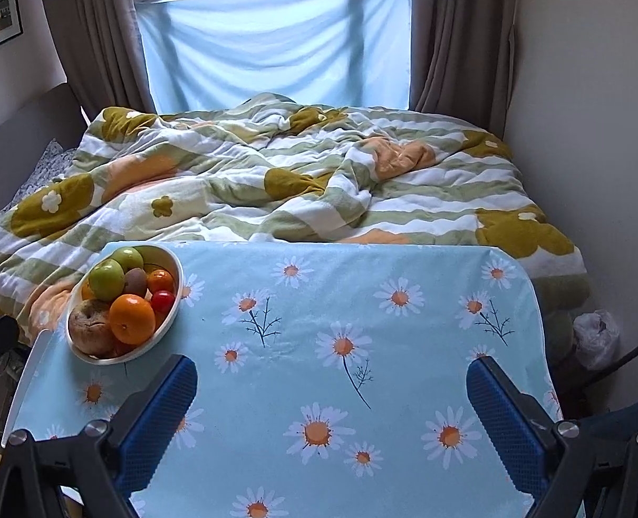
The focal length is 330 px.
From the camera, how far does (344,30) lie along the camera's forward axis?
1215 millimetres

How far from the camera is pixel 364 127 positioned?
1.076 m

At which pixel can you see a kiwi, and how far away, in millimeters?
(134, 281), 377 millimeters

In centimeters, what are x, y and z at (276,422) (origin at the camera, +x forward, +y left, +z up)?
(29.7, 4.5, -16.6)

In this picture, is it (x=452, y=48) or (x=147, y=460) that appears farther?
(x=452, y=48)

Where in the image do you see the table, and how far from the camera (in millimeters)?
[381,356], 343 millimeters

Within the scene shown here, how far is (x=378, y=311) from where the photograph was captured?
1.262 feet

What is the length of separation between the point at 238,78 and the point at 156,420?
165.8 centimetres

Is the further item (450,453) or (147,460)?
(450,453)

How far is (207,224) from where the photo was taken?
788 mm

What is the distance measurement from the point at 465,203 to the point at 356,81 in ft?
3.133

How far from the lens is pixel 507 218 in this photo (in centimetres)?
63.7

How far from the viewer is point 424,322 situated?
36.9 cm

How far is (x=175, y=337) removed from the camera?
14.63 inches

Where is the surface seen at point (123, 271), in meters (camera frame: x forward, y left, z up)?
(0.361, 0.252, -0.014)

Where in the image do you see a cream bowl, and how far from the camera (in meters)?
(173, 296), 0.384 meters

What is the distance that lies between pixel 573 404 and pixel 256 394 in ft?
2.710

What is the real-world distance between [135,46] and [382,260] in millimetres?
1510

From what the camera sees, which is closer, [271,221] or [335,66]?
[271,221]

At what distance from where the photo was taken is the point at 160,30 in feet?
3.841
